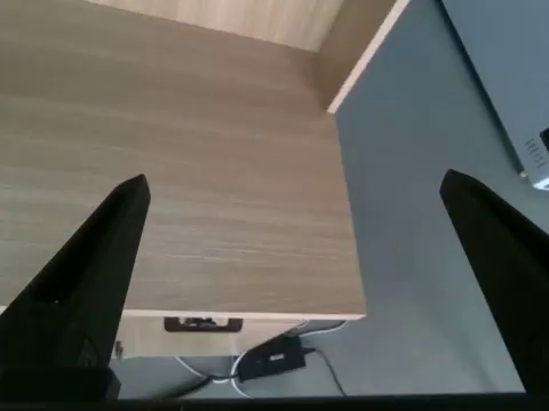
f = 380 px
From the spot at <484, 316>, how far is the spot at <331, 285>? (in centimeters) 117.7
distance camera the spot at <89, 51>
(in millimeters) 538
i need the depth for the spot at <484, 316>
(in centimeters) 140.2
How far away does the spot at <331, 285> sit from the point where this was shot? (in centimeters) 50.6
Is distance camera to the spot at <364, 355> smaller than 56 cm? Nope
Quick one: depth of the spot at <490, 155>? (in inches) 70.8
